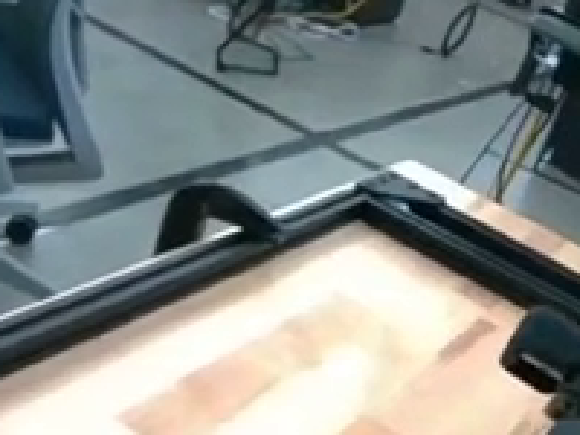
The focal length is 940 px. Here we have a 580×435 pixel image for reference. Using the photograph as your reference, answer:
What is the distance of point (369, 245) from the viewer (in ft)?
2.434

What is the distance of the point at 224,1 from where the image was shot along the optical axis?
168.30 inches

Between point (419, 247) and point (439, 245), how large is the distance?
0.017 m

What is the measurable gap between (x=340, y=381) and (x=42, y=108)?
1.236 meters

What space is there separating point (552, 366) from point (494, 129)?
349.8cm

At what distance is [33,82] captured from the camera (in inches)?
67.81

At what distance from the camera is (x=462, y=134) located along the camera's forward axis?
3670 mm

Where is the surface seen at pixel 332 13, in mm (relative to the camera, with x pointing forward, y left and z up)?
(4353, -208, 908)

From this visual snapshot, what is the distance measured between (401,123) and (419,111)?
0.621 ft

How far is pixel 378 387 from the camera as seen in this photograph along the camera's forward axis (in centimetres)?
57.4

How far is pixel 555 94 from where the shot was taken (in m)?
1.090

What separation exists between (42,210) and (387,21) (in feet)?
8.905

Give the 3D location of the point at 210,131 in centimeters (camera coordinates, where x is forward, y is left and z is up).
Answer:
(303.8, 22.3, 25.6)

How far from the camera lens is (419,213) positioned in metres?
0.807

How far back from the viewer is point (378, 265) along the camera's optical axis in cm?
71.7

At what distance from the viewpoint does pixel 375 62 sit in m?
4.203

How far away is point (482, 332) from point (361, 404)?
152 mm

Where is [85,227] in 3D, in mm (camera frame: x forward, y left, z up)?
(2347, 452, -29)
